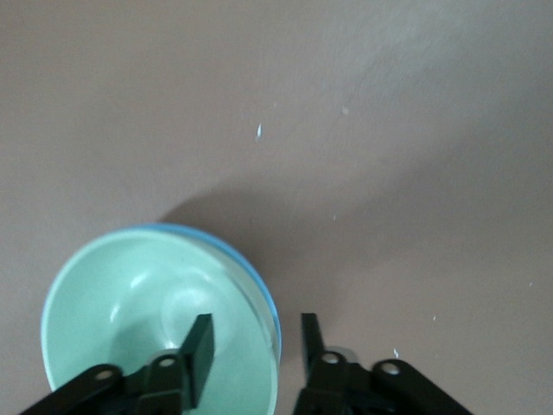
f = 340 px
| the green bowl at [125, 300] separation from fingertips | 0.095 metres |
